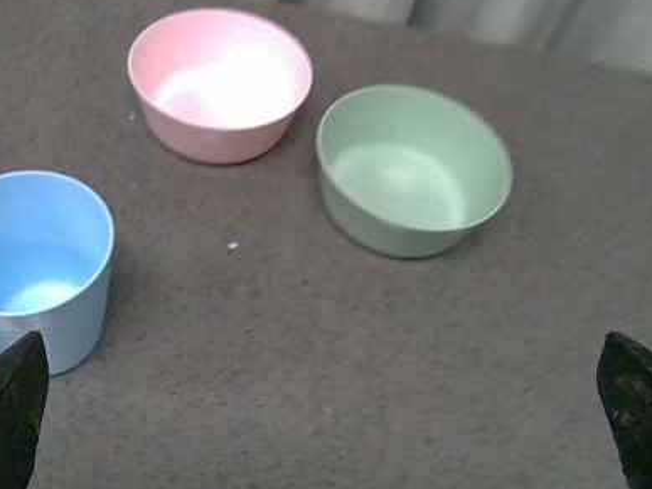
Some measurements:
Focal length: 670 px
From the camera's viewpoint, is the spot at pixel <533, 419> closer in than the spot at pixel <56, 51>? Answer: Yes.
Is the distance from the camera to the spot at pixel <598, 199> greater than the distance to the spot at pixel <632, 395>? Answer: Yes.
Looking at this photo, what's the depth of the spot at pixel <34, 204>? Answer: 0.306 m.
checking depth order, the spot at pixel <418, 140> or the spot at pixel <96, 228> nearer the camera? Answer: The spot at pixel <96, 228>.
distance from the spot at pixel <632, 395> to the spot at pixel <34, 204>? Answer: 0.278 m.
